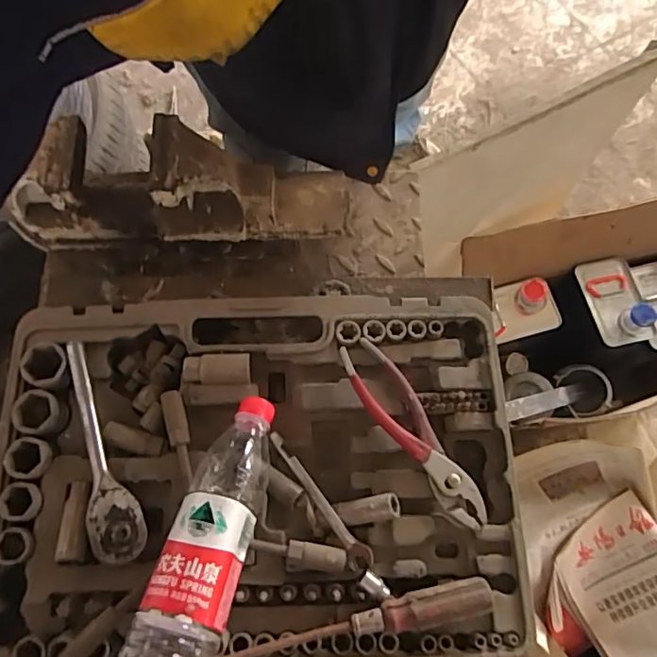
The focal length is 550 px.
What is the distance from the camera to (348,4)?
0.407m

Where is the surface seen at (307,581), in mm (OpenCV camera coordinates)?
(-18, 220, 481)

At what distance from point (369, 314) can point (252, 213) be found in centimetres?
15.6

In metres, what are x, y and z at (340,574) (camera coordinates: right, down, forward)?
(0.010, 0.211, 0.477)

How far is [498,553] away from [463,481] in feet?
0.224

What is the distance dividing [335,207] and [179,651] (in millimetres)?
406

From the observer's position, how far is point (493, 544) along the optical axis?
1.598 ft

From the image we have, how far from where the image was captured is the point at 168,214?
55.3 centimetres

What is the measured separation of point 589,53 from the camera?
1715mm

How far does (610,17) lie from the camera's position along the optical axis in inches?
69.75

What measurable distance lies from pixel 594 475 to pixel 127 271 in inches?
31.88

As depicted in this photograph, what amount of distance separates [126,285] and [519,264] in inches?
29.06

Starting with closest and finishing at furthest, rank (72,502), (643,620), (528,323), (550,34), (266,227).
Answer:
(72,502) → (266,227) → (643,620) → (528,323) → (550,34)

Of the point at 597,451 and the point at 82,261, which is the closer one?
the point at 82,261

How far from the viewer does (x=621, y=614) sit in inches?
35.35

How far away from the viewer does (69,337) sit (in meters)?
0.523

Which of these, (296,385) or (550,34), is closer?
(296,385)

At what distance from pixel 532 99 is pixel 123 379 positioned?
1520 millimetres

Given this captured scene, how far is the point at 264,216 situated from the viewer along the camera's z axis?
1.847 feet

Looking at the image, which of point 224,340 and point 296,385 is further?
point 224,340

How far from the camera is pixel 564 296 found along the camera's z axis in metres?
1.054

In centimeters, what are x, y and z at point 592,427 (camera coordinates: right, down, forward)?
(63.3, 23.7, 132.9)

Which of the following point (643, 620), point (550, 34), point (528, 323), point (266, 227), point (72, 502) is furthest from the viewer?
point (550, 34)
